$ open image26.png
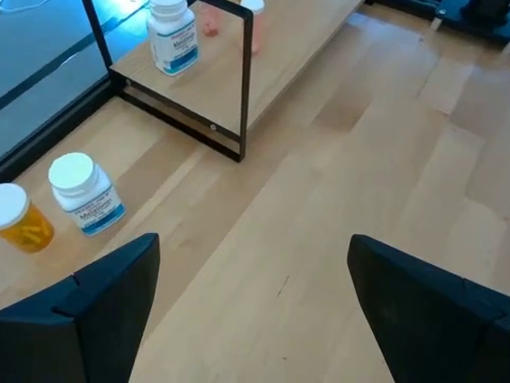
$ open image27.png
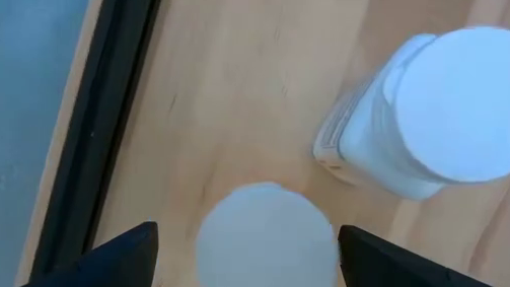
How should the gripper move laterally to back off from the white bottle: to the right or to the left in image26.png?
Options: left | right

right

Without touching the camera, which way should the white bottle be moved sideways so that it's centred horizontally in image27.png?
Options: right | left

left

